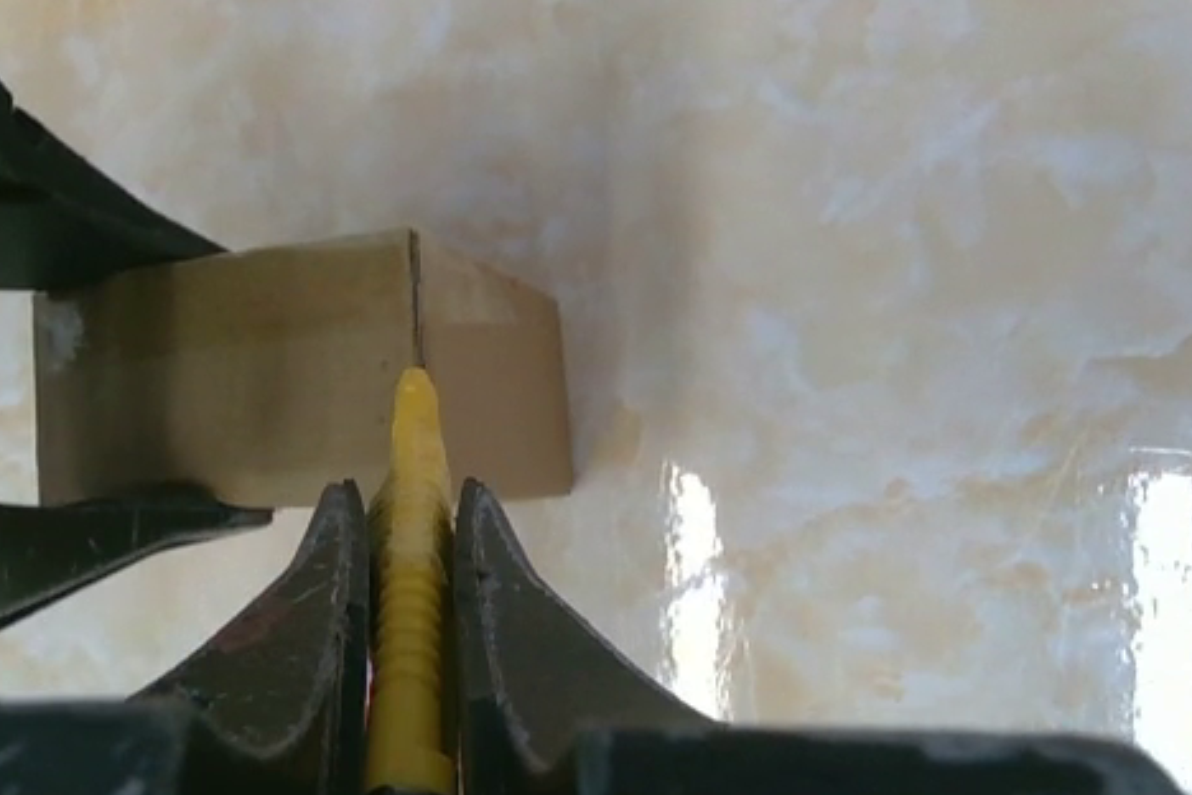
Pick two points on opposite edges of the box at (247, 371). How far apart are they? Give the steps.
Real size ≈ 14.5 cm
Endpoints: (38, 378), (562, 361)
Size in the image = sqrt((562 - 38)^2 + (378 - 361)^2) = 524 px
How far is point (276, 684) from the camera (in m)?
0.079
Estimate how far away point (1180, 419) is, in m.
0.244
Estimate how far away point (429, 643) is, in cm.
9.0
